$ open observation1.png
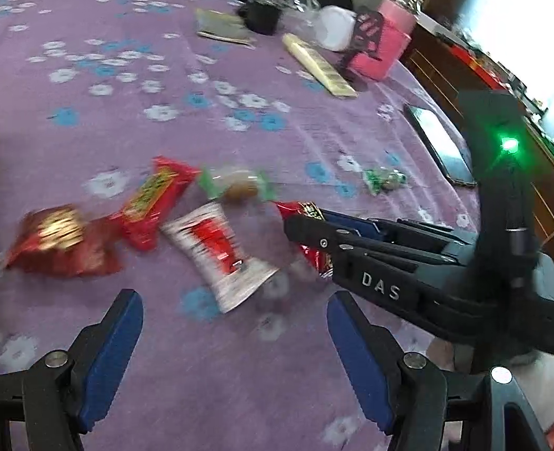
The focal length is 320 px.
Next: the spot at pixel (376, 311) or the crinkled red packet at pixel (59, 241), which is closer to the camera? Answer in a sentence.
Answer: That's the crinkled red packet at pixel (59, 241).
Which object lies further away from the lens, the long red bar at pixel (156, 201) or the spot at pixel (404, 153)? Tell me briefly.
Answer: Looks like the spot at pixel (404, 153).
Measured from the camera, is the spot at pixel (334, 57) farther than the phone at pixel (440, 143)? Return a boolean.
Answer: True
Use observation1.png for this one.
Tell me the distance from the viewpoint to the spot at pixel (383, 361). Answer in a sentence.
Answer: The depth is 0.080 m.
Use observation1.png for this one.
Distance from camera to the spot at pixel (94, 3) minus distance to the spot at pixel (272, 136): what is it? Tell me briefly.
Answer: by 0.062 m
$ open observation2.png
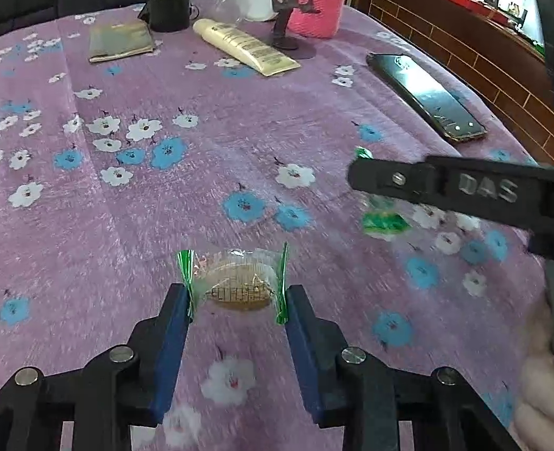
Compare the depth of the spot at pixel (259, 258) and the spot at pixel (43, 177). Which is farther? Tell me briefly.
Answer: The spot at pixel (43, 177).
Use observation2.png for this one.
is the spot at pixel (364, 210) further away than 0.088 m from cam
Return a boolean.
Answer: True
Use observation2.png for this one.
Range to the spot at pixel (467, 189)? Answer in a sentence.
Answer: That's 0.089 m.
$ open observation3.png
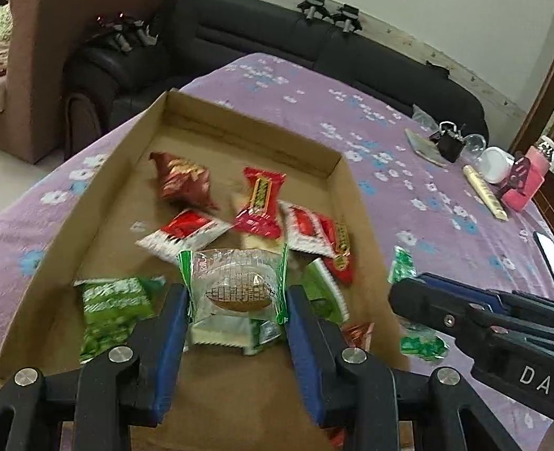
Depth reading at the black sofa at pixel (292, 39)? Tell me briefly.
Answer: Approximately 1.367 m.
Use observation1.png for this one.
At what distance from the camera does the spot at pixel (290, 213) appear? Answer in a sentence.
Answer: I'd estimate 0.221 m.
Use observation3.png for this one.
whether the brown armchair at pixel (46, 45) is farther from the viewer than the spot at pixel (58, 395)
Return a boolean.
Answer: True
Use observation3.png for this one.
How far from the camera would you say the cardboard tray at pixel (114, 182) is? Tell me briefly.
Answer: Somewhere near 0.209 m.
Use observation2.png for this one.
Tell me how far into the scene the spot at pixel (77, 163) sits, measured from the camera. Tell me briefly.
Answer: Approximately 0.195 m.
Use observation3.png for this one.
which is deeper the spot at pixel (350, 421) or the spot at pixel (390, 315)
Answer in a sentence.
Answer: The spot at pixel (390, 315) is more distant.
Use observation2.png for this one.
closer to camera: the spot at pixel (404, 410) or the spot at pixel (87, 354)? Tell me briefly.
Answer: the spot at pixel (404, 410)
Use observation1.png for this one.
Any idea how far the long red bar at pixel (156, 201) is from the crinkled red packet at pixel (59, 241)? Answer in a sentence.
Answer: I get 0.068 m.
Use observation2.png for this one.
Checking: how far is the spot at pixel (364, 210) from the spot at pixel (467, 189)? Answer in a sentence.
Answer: My estimate is 0.121 m.
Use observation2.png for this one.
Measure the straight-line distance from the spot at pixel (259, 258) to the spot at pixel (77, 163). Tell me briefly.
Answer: Looks like 0.160 m.
